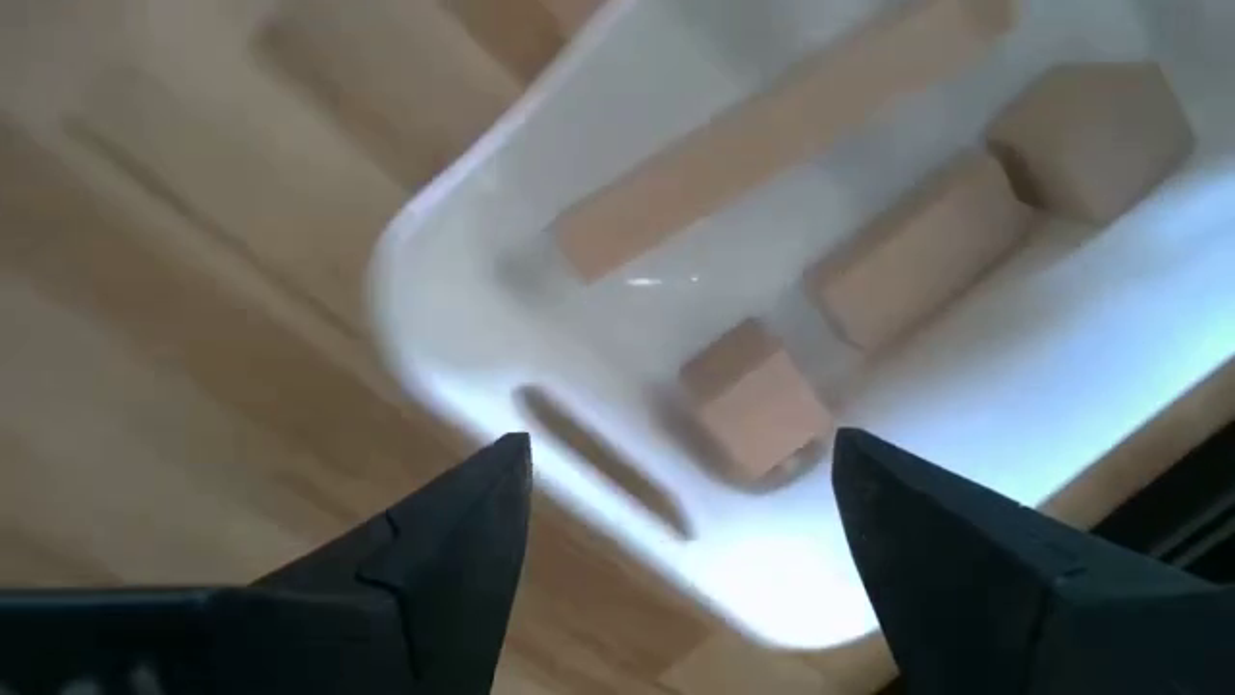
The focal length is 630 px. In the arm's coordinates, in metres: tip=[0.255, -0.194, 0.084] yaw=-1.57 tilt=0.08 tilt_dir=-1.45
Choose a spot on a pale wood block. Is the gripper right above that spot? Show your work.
Pale wood block: pixel (1091, 138)
Going straight down, the gripper lands at: (639, 303)
Error right in the image ~ 0.118 m
Error up in the image ~ 0.052 m
Image right, in the arm's axes = (cos(yaw), sin(yaw)) = (cos(-1.57), sin(-1.57)) = (0.001, -1.000)
Image up, in the arm's axes = (-sin(yaw), cos(yaw)) = (1.000, 0.001)
Move = error right * image right + error up * image up = 0.118 * (0.001, -1.000) + 0.052 * (1.000, 0.001) = (0.052, -0.118) m
Target = tip + move = (0.255, -0.194) + (0.052, -0.118) = (0.307, -0.312) m
Distance to move = sqrt(0.052**2 + (-0.118)**2) = 0.129 m
Lined up (within 0.02 m)? 0.129 >= 0.02, so no
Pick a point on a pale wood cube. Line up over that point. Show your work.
Pale wood cube: pixel (761, 414)
Going straight down, the gripper lands at: (639, 303)
Error right in the image ~ 0.044 m
Error up in the image ~ -0.042 m
Image right, in the arm's axes = (cos(yaw), sin(yaw)) = (cos(-1.57), sin(-1.57)) = (0.001, -1.000)
Image up, in the arm's axes = (-sin(yaw), cos(yaw)) = (1.000, 0.001)
Move = error right * image right + error up * image up = 0.044 * (0.001, -1.000) + (-0.042) * (1.000, 0.001) = (-0.042, -0.044) m
Target = tip + move = (0.255, -0.194) + (-0.042, -0.044) = (0.213, -0.238) m
Distance to move = sqrt((-0.042)**2 + (-0.044)**2) = 0.061 m
Lined up before moving (within 0.02 m)? 0.061 >= 0.02, so no
